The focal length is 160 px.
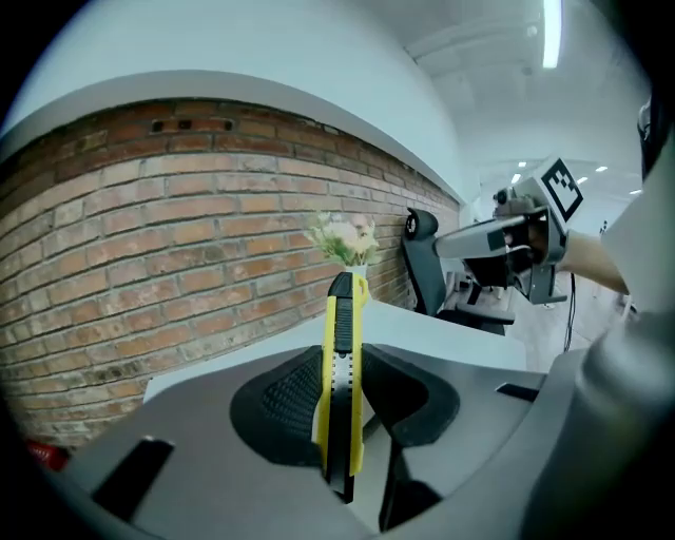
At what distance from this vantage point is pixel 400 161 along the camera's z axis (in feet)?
2.66

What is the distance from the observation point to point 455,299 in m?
1.91

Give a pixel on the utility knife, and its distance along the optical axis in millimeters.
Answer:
(345, 347), 97 millimeters

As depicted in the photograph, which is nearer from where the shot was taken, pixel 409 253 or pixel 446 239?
pixel 446 239

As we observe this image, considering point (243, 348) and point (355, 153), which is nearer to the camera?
point (243, 348)

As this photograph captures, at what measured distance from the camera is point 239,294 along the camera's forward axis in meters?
0.38

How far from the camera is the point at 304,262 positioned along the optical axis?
496mm

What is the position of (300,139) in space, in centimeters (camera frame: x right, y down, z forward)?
(-12.3, -42.2, 42.3)

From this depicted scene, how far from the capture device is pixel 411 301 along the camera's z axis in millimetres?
1060

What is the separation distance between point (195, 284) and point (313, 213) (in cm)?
39.1

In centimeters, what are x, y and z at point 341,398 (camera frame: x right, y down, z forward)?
(0.2, 8.0, 8.3)

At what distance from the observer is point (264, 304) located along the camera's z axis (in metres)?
0.42

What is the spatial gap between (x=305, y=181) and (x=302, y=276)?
304 mm

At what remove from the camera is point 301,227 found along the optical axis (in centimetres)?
47.5

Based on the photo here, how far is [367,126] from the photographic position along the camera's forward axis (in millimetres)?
444

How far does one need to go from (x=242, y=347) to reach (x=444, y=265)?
5.282 ft

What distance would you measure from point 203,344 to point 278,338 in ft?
0.69

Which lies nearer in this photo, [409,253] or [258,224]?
[258,224]
